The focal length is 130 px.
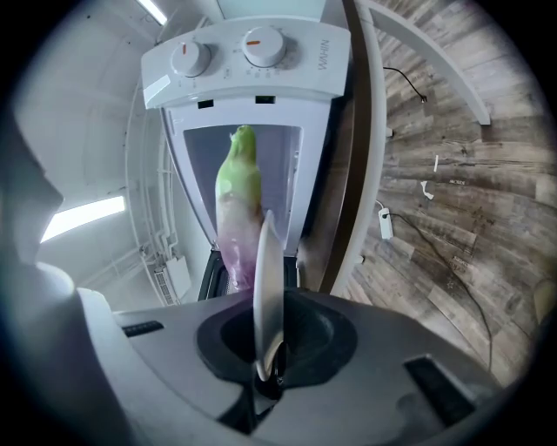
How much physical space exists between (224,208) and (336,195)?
13.6 centimetres

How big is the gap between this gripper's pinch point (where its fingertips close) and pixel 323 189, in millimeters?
165

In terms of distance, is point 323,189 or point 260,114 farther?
point 323,189

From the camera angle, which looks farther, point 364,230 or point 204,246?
point 204,246

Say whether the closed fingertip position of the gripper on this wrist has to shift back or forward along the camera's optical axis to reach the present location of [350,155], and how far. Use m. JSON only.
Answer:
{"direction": "forward", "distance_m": 0.022}

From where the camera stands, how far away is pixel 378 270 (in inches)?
33.62

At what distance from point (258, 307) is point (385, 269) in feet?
3.63

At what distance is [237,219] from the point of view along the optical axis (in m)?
0.10

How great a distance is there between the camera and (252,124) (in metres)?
0.15

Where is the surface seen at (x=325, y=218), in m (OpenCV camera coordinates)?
(0.072, -0.003, 0.196)

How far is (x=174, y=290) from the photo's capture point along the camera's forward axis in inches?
85.19

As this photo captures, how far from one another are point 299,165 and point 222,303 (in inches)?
7.37

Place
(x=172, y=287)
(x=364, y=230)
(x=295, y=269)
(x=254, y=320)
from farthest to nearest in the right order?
(x=172, y=287) → (x=295, y=269) → (x=364, y=230) → (x=254, y=320)

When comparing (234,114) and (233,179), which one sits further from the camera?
(234,114)

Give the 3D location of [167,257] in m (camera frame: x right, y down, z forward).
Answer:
(-2.230, 0.744, 2.091)

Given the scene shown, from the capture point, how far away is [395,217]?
73.9 centimetres

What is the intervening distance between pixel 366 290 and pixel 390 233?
55.7 centimetres

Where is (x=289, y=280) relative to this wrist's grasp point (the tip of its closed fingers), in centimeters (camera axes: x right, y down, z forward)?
(3.1, 9.3, 19.4)

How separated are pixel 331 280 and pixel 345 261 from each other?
0.04 m

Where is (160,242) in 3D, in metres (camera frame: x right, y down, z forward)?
(-2.296, 0.435, 2.000)

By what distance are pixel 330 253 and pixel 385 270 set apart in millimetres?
983

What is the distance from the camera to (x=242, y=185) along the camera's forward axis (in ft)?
0.32

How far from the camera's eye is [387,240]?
799 mm

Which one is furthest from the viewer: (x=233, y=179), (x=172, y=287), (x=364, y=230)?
(x=172, y=287)

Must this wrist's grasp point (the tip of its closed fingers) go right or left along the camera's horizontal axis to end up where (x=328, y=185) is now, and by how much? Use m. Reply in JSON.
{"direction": "right", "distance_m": 0.082}

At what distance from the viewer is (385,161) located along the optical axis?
2.671ft

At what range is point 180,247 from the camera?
258.5 centimetres
